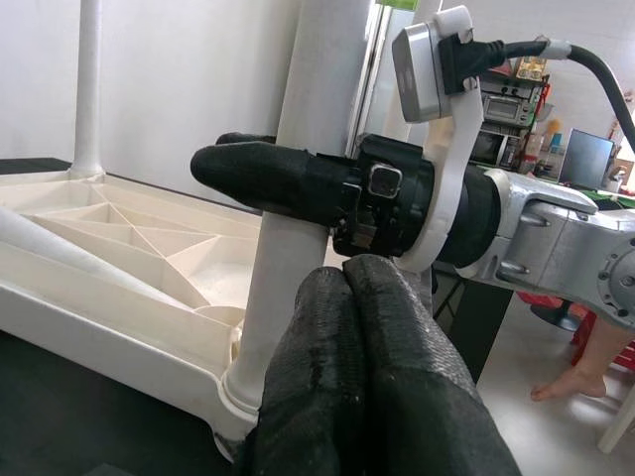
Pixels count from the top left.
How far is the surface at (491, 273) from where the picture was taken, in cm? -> Maybe 20.4cm.
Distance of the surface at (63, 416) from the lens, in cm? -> The depth is 22.8cm.
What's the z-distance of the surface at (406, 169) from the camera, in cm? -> The surface at (406, 169) sits about 18.2cm away.
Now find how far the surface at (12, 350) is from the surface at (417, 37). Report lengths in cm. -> 30.9cm or so.
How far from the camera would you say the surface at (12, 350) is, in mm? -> The depth is 267mm.
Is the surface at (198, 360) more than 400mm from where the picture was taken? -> No
